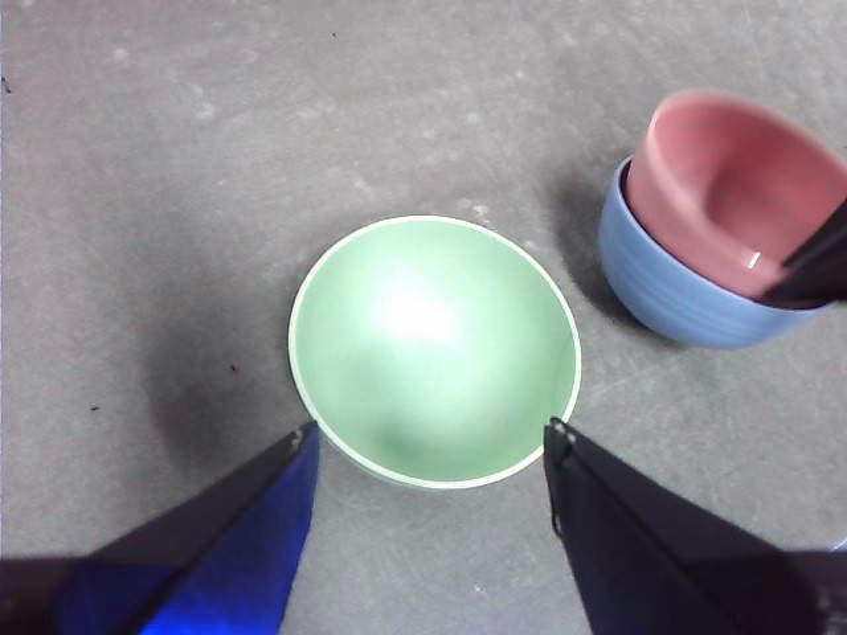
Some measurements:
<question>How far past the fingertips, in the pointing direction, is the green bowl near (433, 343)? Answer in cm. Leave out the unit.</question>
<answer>23</answer>
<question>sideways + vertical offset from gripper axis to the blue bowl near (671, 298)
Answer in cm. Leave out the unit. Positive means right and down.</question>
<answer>13, 3</answer>
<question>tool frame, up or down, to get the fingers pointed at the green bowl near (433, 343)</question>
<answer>down</answer>
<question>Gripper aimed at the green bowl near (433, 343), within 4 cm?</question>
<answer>no</answer>
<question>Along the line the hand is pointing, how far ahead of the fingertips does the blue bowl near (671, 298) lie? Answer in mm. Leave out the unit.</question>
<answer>199</answer>
